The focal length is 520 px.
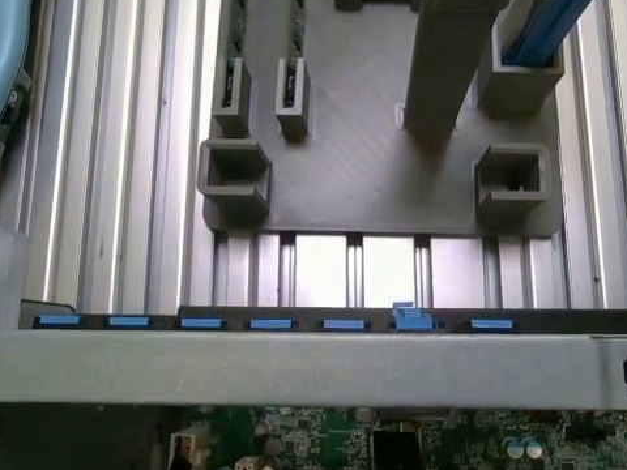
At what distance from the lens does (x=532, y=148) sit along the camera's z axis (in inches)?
10.15

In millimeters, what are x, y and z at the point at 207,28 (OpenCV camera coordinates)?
(-68, -134, 341)

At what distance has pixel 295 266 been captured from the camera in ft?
0.983

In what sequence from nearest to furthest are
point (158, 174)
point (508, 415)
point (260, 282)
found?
point (508, 415), point (260, 282), point (158, 174)

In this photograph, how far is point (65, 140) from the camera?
0.332 m

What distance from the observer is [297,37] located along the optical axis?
0.310m

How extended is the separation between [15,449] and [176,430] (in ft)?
0.419

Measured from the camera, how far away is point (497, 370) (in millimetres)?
114

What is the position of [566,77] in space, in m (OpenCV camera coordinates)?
(0.158, -0.099, 0.313)

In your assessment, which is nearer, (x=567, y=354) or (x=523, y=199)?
(x=567, y=354)

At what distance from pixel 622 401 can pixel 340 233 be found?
0.202m

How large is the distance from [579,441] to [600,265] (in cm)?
10.0

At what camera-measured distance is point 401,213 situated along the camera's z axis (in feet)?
0.974

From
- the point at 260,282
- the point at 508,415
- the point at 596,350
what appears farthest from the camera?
the point at 260,282

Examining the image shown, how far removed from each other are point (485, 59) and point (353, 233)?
0.125 meters

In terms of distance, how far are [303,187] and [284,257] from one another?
4.3 cm

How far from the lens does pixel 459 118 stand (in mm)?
307

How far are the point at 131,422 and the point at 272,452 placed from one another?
0.073 meters

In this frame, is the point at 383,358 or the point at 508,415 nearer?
the point at 383,358

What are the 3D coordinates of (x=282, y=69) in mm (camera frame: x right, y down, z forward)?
(-16, -91, 289)

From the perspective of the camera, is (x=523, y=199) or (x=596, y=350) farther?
(x=523, y=199)

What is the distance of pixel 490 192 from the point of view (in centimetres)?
26.0

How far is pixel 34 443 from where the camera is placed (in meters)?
0.163
